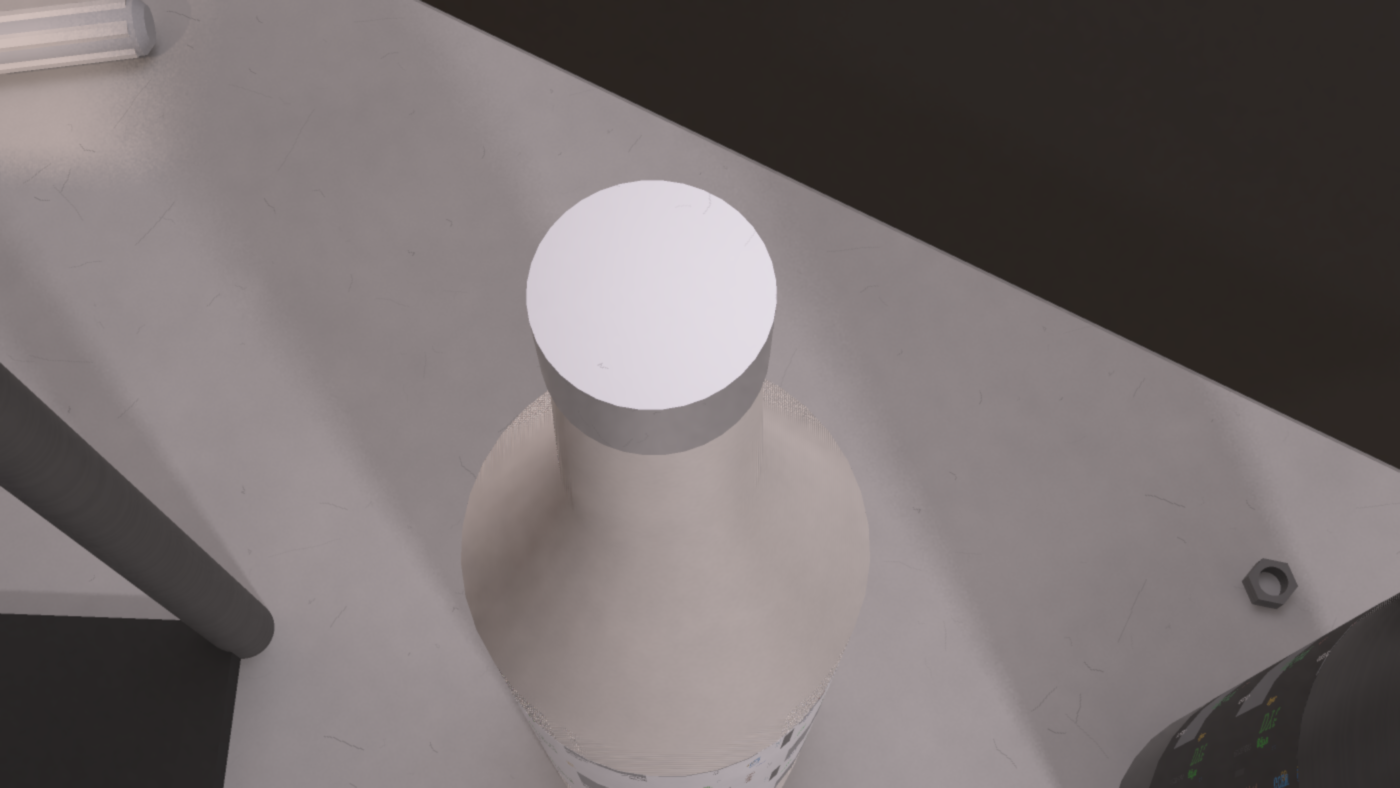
how far the spot at pixel (675, 248) from the nut near (1279, 573)
(1) 0.203 meters
(2) 0.348 meters
Answer: (2) 0.348 meters
How far away does the spot at pixel (1163, 642) sit from the point where this was shot?
(1) 0.102 meters
(2) 0.485 meters
(3) 0.047 meters
(4) 0.222 meters
Answer: (2) 0.485 meters
The nut near (1279, 573) or the spot at pixel (630, 761), which one's closer?
(1) the spot at pixel (630, 761)
(2) the nut near (1279, 573)
Answer: (1) the spot at pixel (630, 761)
